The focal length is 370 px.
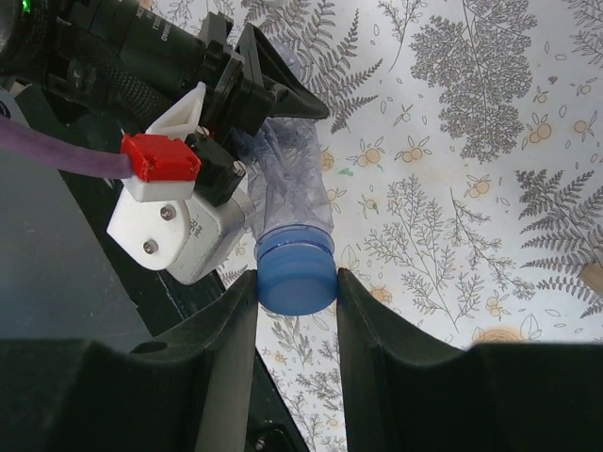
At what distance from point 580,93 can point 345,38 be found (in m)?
0.18

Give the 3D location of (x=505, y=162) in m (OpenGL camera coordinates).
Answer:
(0.165, 0.055, -0.297)

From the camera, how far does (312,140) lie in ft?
0.72

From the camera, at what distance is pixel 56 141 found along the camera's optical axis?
0.09 metres

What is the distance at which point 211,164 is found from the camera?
0.414 feet

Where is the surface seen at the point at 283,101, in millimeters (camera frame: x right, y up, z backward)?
(-11, 74, -211)

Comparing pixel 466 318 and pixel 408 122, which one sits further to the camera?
pixel 466 318

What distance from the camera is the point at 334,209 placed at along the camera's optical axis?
0.34 meters

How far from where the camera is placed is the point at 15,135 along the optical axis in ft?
0.27

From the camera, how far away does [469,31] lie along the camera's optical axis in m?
0.28

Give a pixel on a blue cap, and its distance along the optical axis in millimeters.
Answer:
(295, 277), 132 millimeters

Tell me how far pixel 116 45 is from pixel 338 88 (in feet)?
0.64

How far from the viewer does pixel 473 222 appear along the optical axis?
0.32m

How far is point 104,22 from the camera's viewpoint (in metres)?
0.16

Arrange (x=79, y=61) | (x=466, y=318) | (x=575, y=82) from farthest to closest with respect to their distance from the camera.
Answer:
(x=466, y=318) > (x=575, y=82) > (x=79, y=61)

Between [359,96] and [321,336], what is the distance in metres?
0.24

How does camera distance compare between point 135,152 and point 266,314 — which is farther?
point 266,314

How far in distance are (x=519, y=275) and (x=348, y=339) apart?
27.2 centimetres

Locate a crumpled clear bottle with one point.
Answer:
[286, 193]
